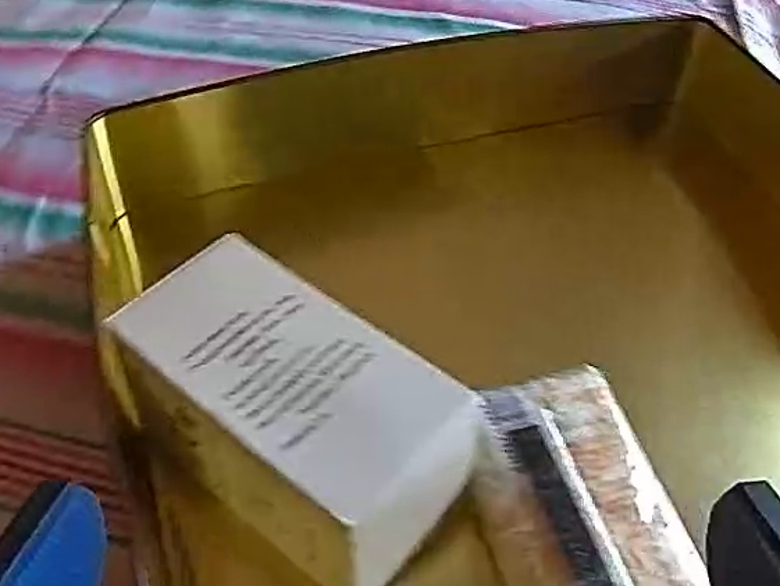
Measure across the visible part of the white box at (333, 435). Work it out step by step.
Physical size ~ 10.4 cm
Edges: (156, 284), (439, 526)
Size in the image = sqrt((439 - 156)**2 + (526 - 284)**2) = 372 px
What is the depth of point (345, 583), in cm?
21.2
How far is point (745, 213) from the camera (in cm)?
34.6
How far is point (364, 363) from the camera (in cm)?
22.0
